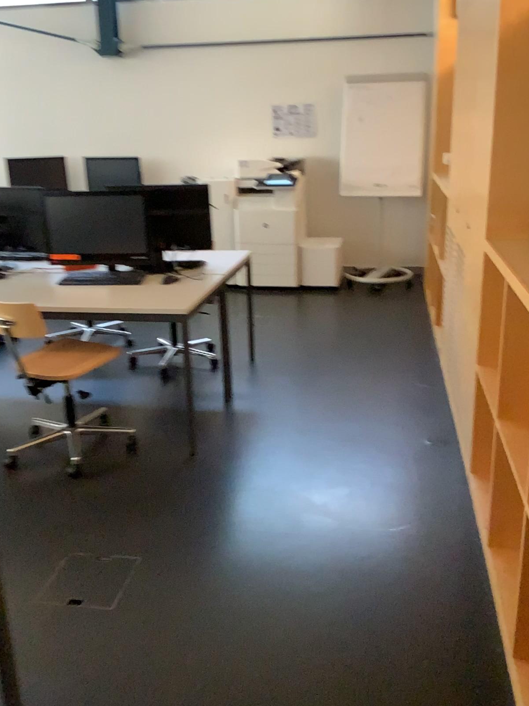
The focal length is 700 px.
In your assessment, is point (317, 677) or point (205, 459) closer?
point (317, 677)

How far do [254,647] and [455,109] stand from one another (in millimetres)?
2102

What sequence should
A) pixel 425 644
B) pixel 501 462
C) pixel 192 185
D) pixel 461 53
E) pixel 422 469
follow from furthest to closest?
pixel 192 185 → pixel 422 469 → pixel 461 53 → pixel 425 644 → pixel 501 462

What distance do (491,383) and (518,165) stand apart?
2.67 feet

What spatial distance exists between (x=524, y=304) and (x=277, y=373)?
262cm

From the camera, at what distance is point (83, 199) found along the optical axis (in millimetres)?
3592

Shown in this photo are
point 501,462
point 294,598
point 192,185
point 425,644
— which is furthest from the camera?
point 192,185

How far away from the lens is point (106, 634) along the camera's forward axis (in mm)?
2234

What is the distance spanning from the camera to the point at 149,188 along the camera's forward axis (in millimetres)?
3840

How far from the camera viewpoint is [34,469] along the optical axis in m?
3.15

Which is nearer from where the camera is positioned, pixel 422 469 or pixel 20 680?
pixel 20 680

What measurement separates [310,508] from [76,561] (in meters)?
0.92

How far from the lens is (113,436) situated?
3.40 meters

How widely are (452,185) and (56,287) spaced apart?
1.91 m

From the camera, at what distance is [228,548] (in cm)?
264

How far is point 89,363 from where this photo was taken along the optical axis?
325 centimetres

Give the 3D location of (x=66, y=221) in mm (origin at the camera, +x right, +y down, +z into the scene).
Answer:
(-1033, -684, 3635)

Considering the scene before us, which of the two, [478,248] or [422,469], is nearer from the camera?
[478,248]

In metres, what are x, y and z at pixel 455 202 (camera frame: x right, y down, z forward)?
(0.79, -0.63, 2.88)

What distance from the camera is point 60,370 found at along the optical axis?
322 cm

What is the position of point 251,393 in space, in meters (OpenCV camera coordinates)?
(-0.08, 0.23, 4.01)

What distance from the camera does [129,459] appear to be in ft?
10.8

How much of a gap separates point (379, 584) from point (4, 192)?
118 inches
